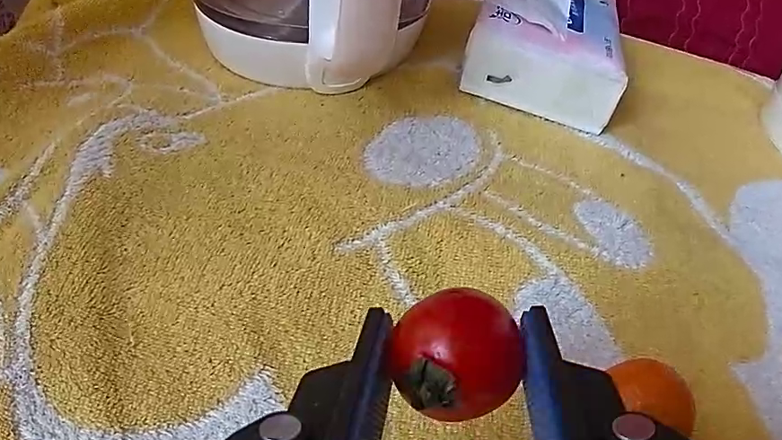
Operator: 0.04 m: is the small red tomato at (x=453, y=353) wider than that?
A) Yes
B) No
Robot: B
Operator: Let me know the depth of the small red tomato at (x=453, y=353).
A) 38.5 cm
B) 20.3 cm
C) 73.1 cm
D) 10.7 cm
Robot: D
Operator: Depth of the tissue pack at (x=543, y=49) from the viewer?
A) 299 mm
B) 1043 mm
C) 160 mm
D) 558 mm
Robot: A
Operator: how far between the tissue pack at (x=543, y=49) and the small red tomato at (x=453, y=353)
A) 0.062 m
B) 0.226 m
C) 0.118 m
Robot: B
